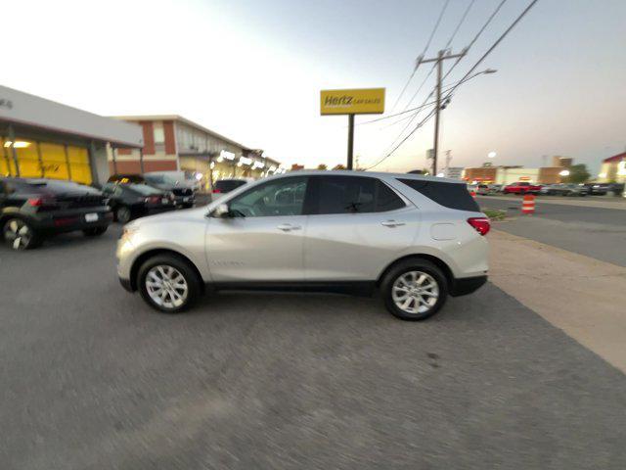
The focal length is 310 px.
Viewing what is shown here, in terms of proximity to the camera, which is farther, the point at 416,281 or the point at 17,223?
the point at 17,223

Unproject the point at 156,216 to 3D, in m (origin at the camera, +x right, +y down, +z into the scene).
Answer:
(-1.95, -0.22, 3.90)

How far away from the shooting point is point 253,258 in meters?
3.59

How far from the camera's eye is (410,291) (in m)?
3.61

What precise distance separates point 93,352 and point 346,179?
3115 mm

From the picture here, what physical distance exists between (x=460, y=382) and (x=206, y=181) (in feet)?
149

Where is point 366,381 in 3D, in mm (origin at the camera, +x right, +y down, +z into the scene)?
(437, 1198, 2570)

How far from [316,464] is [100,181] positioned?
28.3m

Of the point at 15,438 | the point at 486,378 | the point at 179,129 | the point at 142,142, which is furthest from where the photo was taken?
the point at 179,129

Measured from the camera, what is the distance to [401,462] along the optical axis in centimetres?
183

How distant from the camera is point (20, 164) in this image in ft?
58.6

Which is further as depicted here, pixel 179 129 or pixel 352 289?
pixel 179 129

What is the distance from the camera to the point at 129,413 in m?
2.19

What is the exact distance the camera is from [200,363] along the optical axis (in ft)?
9.16

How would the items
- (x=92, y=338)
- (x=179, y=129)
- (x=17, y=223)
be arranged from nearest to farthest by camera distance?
(x=92, y=338) < (x=17, y=223) < (x=179, y=129)

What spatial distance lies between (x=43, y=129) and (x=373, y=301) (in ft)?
68.1

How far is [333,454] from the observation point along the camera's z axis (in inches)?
74.2

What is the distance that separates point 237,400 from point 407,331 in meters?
1.93

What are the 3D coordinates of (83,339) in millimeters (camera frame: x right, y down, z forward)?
(-2333, 1060, 3191)

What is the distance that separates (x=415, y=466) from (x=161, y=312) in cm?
317

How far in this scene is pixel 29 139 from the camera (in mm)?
18312

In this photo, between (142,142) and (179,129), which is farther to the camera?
(179,129)

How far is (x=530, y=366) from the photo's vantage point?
278cm
